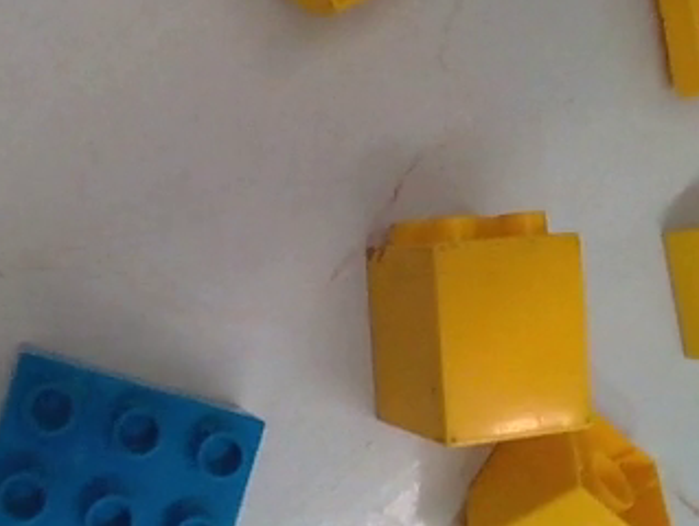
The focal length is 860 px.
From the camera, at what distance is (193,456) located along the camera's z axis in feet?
0.51

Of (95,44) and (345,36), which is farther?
(345,36)

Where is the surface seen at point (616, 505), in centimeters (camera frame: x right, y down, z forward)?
(5.5, 5.0, 18.7)

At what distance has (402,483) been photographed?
19.4 centimetres

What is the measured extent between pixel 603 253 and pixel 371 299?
0.06 metres

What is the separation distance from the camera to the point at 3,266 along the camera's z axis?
0.16 meters

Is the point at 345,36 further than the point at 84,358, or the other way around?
the point at 345,36

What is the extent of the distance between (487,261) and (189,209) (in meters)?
0.06

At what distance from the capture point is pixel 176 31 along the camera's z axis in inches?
6.90

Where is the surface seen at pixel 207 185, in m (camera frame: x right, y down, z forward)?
(-0.030, -0.016, 0.177)

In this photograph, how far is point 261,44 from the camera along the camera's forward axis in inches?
7.17

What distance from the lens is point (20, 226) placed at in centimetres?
16.3

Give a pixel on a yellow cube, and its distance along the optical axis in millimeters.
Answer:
(474, 332), 165 millimeters

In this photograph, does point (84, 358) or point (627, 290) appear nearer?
point (84, 358)

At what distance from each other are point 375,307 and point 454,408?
33 mm

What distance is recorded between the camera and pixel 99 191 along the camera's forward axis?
0.17 m

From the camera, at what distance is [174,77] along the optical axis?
17.5 cm

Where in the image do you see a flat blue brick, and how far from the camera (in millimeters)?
(115, 465), 151 millimeters

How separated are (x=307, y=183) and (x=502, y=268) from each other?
46mm
